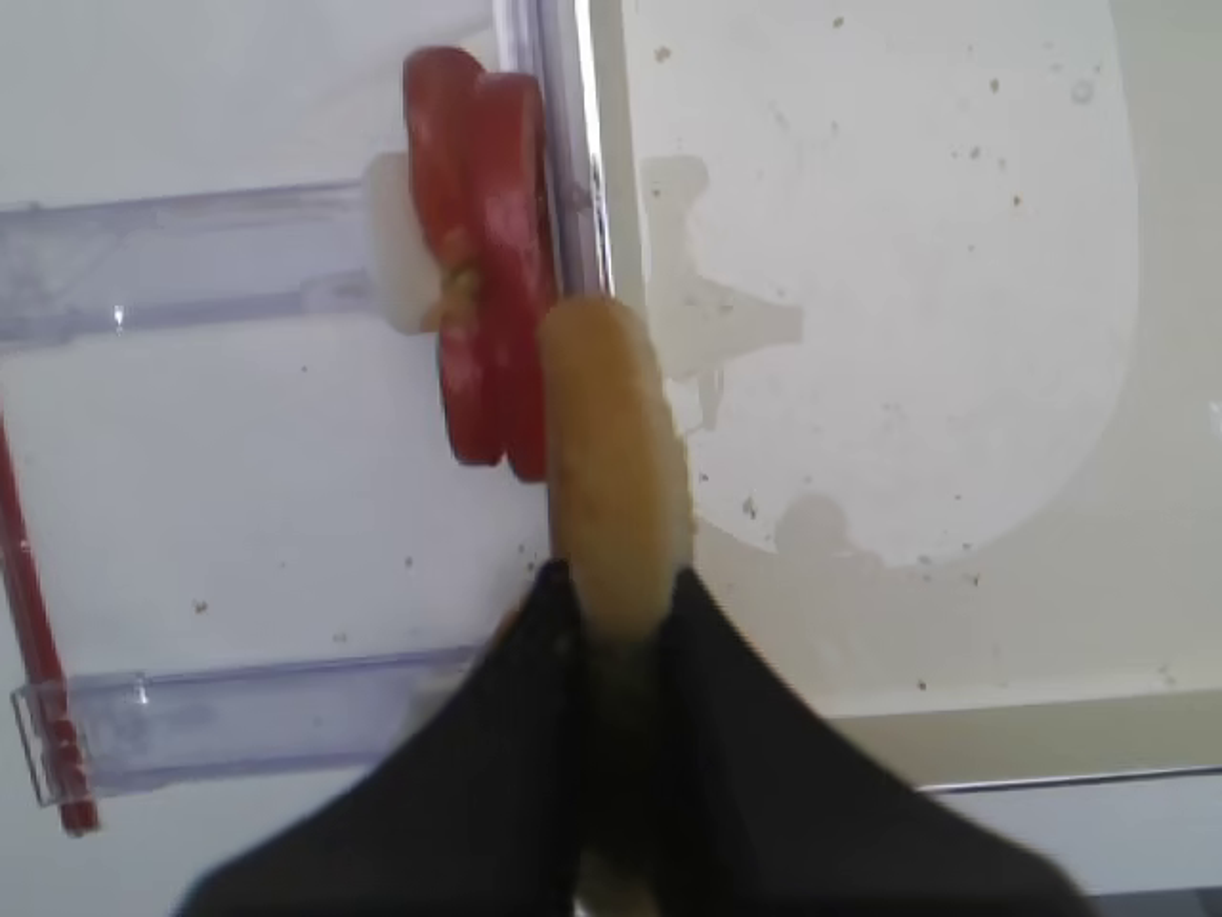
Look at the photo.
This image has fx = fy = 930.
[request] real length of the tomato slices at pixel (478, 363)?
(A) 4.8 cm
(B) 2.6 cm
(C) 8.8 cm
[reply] (C)
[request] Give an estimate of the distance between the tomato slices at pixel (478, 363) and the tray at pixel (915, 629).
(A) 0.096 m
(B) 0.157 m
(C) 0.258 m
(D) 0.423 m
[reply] (B)
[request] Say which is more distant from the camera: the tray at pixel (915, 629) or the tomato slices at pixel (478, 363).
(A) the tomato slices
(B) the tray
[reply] (B)
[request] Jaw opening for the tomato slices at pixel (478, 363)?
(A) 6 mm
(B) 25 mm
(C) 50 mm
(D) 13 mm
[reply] (B)
